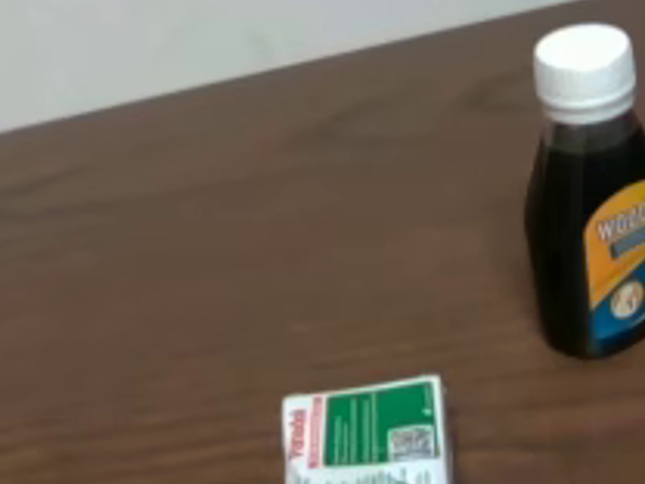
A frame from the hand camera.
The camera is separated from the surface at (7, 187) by 57.3 cm.
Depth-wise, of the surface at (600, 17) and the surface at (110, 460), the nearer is the surface at (110, 460).
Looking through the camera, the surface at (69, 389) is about 40.7 cm away.
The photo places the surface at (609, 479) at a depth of 30.7 cm.
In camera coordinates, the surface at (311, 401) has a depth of 32.1 cm.
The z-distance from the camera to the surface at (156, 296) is 44.7 cm.
